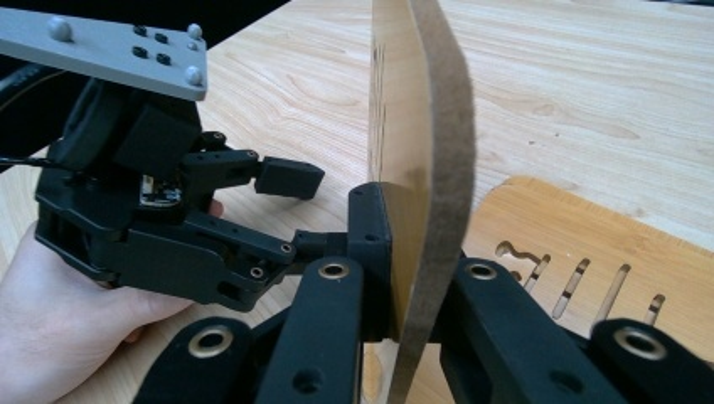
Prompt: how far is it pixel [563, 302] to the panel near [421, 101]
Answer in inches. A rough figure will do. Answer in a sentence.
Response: The Euclidean distance from pixel [563, 302] to the panel near [421, 101] measures 6 in.

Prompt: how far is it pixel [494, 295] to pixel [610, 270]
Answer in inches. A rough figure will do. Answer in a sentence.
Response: The Euclidean distance from pixel [494, 295] to pixel [610, 270] measures 5 in.

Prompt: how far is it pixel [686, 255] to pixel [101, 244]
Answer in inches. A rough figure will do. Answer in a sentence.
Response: The Euclidean distance from pixel [686, 255] to pixel [101, 244] measures 10 in.

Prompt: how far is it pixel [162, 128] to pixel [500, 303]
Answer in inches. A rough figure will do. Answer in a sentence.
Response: The Euclidean distance from pixel [162, 128] to pixel [500, 303] measures 5 in.

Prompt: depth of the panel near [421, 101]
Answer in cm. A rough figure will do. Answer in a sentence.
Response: From where the picture was taken, the panel near [421, 101] is about 5 cm away.

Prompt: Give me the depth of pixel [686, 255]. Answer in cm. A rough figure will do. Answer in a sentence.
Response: Pixel [686, 255] appears at a camera distance of 17 cm.

